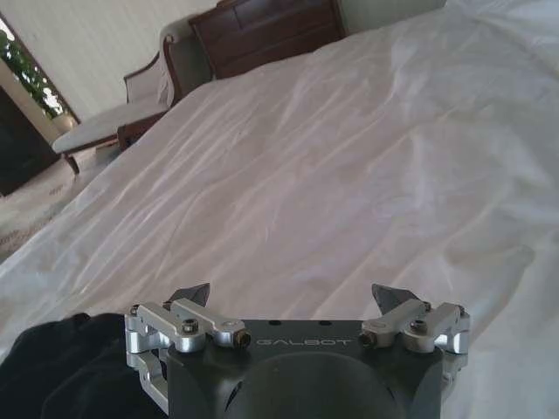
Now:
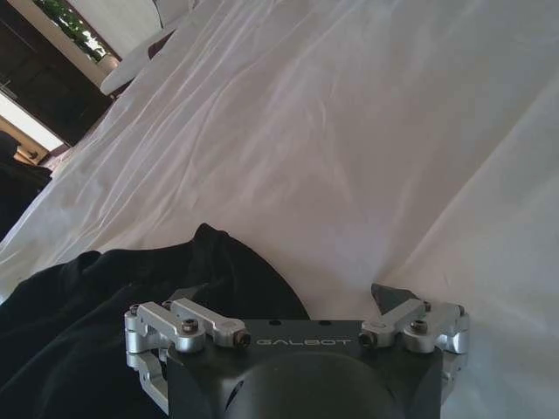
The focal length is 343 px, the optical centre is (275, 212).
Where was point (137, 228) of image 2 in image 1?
[121, 297]
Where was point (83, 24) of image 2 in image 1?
[46, 83]
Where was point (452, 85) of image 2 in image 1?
[339, 231]
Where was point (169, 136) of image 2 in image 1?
[149, 226]
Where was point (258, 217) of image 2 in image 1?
[219, 298]
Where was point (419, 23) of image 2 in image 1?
[328, 186]
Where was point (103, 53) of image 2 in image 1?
[60, 111]
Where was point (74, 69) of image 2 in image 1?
[26, 122]
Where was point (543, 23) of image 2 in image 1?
[384, 206]
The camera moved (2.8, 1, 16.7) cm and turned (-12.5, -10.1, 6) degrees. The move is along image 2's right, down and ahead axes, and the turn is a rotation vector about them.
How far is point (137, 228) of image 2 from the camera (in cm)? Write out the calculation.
Same point in image 1: (121, 297)
Lens distortion: small
With the camera's turn undone = (121, 297) rotated by (12.5, 10.1, -6) degrees = (198, 229)
Shift in x = 198 - 137 = 61 px
Pixels from centre = 198 - 275 = -77 px
Depth = (focal length * move right - pixels from centre * move ahead) / shift = (343 * 2.8 - (-77) * 16.7) / 61 = (960.4 - (-1285.9)) / 61 = 2246.3 / 61 = 36.8 cm
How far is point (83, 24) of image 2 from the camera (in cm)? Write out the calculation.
Same point in image 1: (46, 83)
Lens distortion: small
With the camera's turn undone = (46, 83) rotated by (12.5, 10.1, -6) degrees = (92, 30)
Shift in x = 92 - 83 = 9 px, too small to triangulate
Estimated depth ~ 368.4 cm
